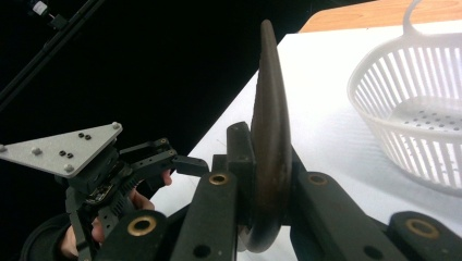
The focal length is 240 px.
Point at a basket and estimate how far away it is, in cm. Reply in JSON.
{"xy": [414, 109], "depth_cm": 25.8}
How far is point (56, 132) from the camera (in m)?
0.95
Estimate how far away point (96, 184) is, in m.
0.21
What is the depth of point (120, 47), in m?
0.98
